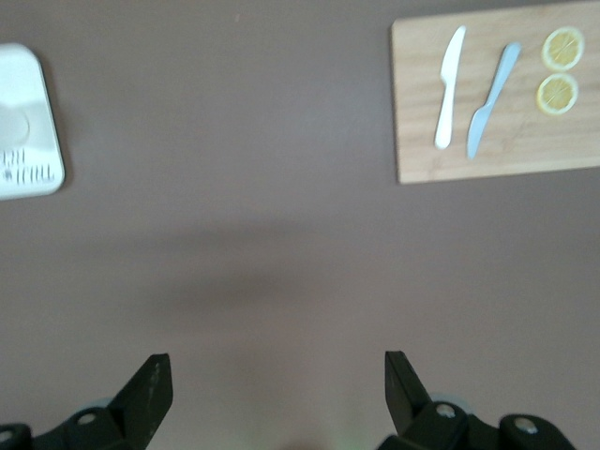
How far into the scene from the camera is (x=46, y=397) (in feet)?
2.121

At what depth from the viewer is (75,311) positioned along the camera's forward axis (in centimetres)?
61.9

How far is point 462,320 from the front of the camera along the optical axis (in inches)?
24.14

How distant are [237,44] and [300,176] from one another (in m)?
0.221

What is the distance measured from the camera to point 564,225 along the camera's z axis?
1.920ft

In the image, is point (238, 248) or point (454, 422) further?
point (238, 248)

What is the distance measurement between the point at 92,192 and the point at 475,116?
2.026 ft

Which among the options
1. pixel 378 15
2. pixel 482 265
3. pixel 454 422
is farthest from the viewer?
pixel 482 265

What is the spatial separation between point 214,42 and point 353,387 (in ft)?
2.009

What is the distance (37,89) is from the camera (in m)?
0.556

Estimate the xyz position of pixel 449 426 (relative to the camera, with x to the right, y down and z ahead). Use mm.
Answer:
(40, 54, 96)

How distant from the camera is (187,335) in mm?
624

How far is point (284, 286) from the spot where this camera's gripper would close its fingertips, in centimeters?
44.6

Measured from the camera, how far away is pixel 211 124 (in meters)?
0.566

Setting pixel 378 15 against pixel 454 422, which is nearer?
pixel 454 422

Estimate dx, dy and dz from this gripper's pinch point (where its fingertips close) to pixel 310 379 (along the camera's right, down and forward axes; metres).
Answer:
(0.026, 0.208, 0.470)

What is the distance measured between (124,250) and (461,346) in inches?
23.42

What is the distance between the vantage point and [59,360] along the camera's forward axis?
634 millimetres

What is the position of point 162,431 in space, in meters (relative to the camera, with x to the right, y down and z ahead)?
(-0.254, 0.374, 0.655)

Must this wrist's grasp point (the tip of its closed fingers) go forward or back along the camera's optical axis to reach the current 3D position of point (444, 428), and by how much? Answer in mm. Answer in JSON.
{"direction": "back", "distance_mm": 68}

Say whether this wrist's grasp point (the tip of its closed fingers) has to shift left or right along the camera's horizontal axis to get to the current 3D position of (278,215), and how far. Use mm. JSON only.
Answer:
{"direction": "left", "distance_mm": 27}

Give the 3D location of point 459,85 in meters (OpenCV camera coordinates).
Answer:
(0.237, -0.212, 0.543)

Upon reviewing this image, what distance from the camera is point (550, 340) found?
0.618 m

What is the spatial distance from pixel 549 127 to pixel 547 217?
141 millimetres

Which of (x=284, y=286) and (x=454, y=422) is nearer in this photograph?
(x=454, y=422)

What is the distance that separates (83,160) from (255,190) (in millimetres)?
280

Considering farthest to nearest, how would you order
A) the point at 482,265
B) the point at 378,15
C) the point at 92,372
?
the point at 92,372 > the point at 482,265 > the point at 378,15
